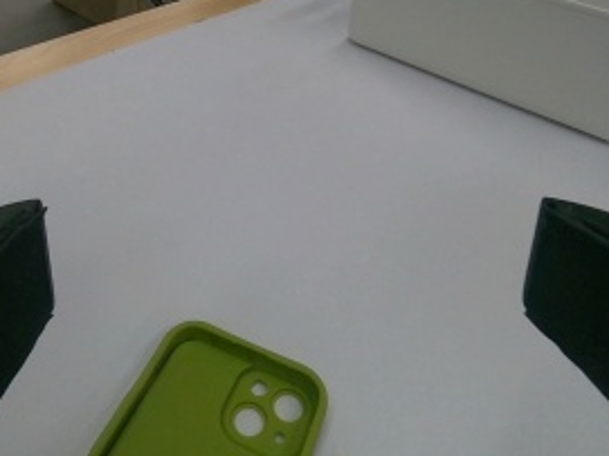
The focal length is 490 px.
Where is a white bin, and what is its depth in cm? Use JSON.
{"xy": [578, 43], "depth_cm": 35.7}
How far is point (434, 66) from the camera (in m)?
0.44
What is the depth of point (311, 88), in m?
0.42
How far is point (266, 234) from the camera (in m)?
0.29
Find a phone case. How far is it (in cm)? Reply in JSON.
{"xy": [221, 400], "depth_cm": 20.8}
